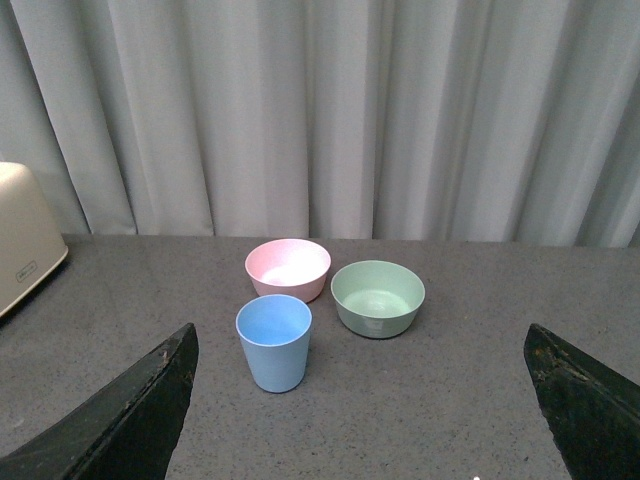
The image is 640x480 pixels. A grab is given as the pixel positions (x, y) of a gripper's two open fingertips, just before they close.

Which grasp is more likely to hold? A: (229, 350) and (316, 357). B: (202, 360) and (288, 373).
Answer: A

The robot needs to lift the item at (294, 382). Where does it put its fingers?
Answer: [[231, 344], [318, 335]]

